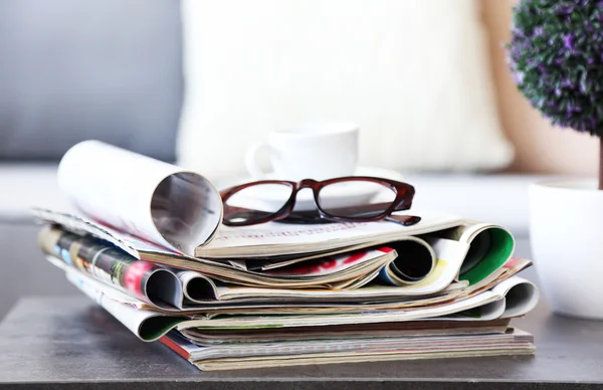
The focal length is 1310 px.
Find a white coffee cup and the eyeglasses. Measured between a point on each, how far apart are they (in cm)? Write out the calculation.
White coffee cup: pixel (308, 152), depth: about 107.5 cm
Eyeglasses: pixel (321, 202), depth: about 103.2 cm
Difference in the image plane: about 4.2 cm
Depth difference = 107.5 - 103.2 = 4.3 cm
Distance = sqrt(difference in the image plane^2 + depth difference^2) = sqrt(4.2^2 + 4.3^2) = 6.0 cm
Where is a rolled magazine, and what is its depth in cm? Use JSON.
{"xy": [141, 195], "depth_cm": 91.2}
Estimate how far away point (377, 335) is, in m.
0.943
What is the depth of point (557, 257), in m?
1.088
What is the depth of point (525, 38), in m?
1.117
